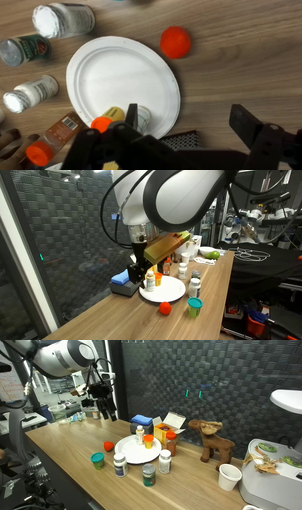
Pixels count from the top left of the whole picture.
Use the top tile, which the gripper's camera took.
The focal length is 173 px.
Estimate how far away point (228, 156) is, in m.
0.091
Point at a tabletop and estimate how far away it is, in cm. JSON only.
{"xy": [224, 71], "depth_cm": 27.2}
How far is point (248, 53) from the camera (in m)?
0.254
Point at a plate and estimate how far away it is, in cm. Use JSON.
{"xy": [118, 78], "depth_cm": 32.2}
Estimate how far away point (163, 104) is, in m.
0.318
